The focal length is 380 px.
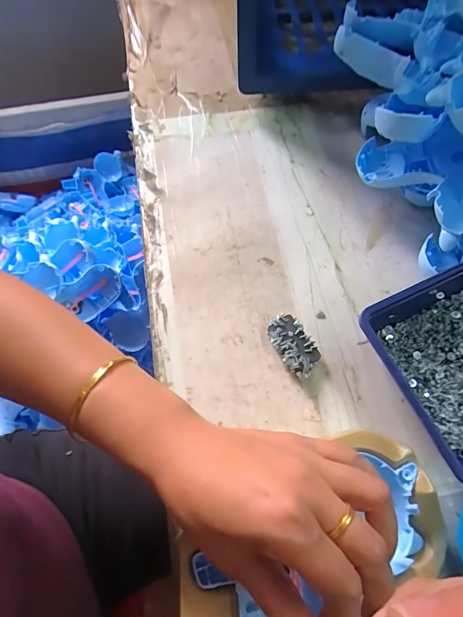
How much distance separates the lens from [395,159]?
402mm

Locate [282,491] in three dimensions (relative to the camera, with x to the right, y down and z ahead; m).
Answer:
(0.024, 0.088, 0.181)

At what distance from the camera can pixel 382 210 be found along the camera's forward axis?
1.404 feet

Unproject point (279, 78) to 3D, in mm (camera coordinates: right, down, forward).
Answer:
(62, -299, 489)

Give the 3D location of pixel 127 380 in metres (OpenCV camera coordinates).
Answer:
(-0.066, 0.046, 0.239)

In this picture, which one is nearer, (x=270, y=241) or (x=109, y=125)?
(x=270, y=241)

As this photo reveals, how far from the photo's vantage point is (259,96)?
0.497m

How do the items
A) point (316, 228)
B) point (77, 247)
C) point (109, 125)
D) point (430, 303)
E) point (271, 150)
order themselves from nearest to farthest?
point (430, 303) → point (316, 228) → point (271, 150) → point (77, 247) → point (109, 125)

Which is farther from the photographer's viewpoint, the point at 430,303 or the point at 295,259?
the point at 295,259

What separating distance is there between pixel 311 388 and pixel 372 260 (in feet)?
0.518

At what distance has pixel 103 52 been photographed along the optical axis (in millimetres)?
767

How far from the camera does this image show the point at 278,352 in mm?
340

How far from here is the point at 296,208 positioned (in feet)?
1.392

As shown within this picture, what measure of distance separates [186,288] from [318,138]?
271mm

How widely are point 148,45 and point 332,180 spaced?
1.157 feet

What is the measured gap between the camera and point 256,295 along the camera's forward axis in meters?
0.376

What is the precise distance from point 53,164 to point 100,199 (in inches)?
7.61

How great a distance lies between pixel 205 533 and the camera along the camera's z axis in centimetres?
18.9

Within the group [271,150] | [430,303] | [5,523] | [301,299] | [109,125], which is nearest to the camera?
[5,523]

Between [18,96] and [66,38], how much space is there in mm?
277

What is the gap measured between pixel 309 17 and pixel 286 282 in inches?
16.41

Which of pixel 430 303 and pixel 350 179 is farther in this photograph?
pixel 350 179

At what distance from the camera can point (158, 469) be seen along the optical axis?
20.4 cm
